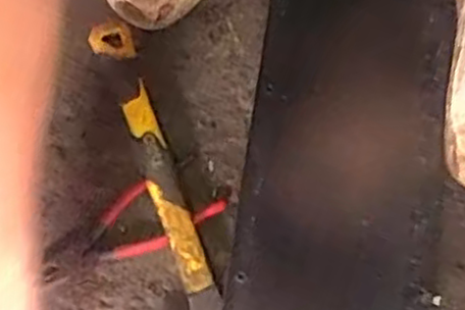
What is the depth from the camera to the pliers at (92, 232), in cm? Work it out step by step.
Edges: (43, 280), (228, 199)
True size across the line of sight ≈ 17.5 cm
Size in the image = √((228 - 43)² + (280 - 199)²) = 202 px
Focal length ≈ 720 px
Distance = focal length · true size / size in the image = 720 · 17.5 / 202 = 62.4 cm
